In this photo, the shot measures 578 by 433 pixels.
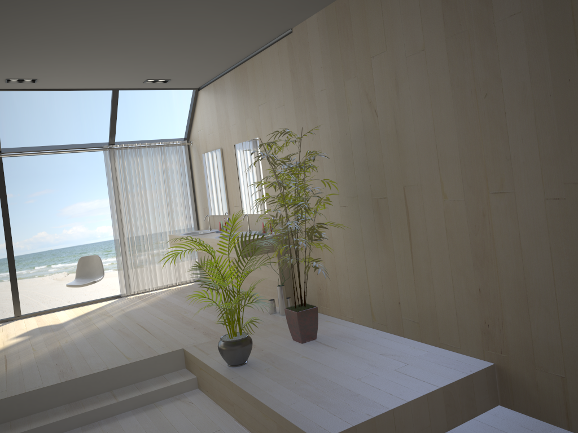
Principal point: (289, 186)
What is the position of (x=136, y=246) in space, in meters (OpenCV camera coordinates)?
(-2.12, 0.83, 6.96)

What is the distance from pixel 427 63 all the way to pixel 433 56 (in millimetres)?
66

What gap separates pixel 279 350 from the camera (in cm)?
391

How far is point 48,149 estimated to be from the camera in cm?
652

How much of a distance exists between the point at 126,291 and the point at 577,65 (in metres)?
6.06

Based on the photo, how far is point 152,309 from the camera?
5.90m

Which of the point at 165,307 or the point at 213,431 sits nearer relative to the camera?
the point at 213,431

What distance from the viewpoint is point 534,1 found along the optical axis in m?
2.70

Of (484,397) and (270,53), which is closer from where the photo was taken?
(484,397)

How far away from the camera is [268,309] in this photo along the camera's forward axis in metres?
5.26

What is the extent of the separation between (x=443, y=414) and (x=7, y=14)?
157 inches

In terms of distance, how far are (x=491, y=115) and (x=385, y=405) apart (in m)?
1.79

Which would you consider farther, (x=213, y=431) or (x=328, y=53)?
(x=328, y=53)

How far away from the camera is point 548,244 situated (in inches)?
109

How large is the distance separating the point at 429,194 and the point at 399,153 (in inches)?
15.8

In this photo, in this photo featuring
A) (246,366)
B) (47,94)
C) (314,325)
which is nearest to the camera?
(246,366)

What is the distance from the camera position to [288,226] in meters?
3.72

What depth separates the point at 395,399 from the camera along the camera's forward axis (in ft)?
9.29

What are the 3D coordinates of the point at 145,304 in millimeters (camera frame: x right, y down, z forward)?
(-1796, 1478, 6271)

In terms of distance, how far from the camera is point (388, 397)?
286 cm

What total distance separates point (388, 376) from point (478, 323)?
27.0 inches

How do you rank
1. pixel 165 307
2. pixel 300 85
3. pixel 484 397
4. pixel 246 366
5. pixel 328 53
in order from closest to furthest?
1. pixel 484 397
2. pixel 246 366
3. pixel 328 53
4. pixel 300 85
5. pixel 165 307

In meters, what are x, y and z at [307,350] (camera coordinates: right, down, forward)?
(0.14, 1.26, 3.83)
